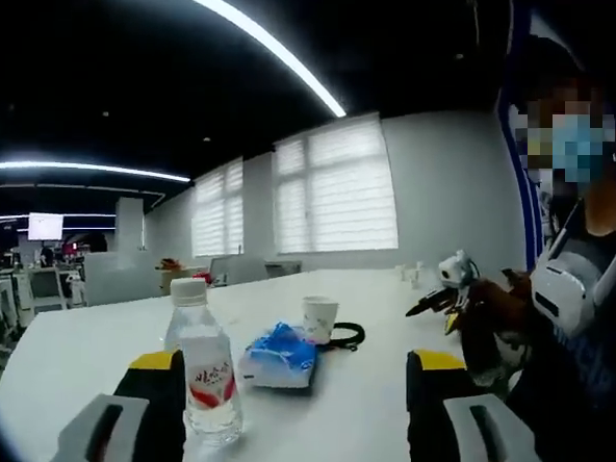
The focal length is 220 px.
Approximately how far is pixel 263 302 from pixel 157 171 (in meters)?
4.246

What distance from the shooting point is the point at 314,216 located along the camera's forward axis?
9.651 ft

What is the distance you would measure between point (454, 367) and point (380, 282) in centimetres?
116.0

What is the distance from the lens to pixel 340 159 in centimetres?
278.6

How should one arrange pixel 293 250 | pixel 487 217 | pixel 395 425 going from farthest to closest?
1. pixel 293 250
2. pixel 487 217
3. pixel 395 425

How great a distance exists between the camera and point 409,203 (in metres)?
2.324

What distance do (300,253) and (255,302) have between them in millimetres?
2201

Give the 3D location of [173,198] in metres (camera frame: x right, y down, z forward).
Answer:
(-3.473, -0.923, 4.926)

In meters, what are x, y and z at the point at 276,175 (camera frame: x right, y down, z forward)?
(-0.481, -0.857, 3.293)

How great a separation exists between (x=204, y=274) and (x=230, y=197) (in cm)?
148.1

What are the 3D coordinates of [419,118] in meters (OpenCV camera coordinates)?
(1.381, -1.433, 2.231)

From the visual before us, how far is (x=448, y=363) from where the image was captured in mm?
72

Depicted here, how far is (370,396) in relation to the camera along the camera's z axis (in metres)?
0.225

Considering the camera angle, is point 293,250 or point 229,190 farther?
point 229,190

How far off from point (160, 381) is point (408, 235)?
8.418 ft

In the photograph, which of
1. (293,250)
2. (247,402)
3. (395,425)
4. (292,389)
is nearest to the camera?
(395,425)

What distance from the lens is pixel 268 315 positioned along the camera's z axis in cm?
64.0

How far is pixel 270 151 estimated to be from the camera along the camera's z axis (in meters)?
3.343

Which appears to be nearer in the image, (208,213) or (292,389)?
(292,389)

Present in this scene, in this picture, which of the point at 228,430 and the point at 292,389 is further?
the point at 292,389

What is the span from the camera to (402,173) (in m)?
2.373

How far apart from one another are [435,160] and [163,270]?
394.5cm

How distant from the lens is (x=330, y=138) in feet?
9.403
